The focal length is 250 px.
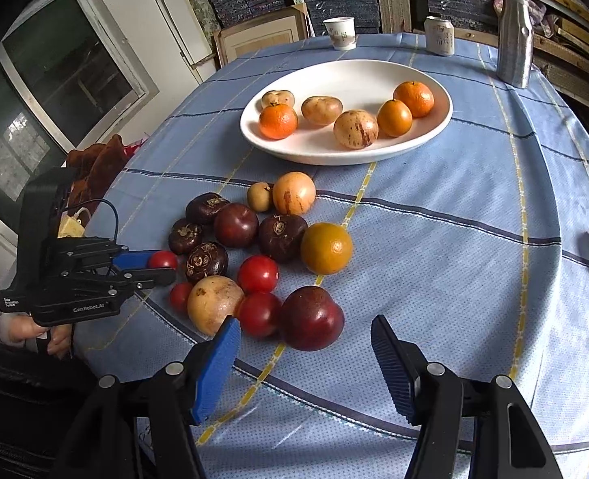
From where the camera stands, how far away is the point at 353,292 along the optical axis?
17.0cm

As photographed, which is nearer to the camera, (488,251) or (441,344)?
(441,344)

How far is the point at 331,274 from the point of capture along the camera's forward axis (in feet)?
0.55

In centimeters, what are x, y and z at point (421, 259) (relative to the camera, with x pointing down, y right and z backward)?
(1.3, 9.4, -16.8)

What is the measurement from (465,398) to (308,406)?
101mm

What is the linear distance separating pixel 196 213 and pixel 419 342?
221mm

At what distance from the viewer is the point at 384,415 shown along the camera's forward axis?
11.5cm

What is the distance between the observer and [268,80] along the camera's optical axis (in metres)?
0.44

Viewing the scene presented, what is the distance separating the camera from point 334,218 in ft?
0.69

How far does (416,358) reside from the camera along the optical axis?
0.07 metres

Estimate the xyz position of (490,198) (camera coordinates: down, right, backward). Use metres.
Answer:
(-0.041, 0.176, -0.172)

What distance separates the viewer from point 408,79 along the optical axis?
0.27 m

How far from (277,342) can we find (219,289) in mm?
54

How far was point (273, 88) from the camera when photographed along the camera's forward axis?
0.32 meters

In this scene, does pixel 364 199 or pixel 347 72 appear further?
pixel 347 72

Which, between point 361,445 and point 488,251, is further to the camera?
point 488,251

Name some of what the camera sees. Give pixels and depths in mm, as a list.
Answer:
- dark plum (312,318): 136 mm

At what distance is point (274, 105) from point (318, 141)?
6.7 cm
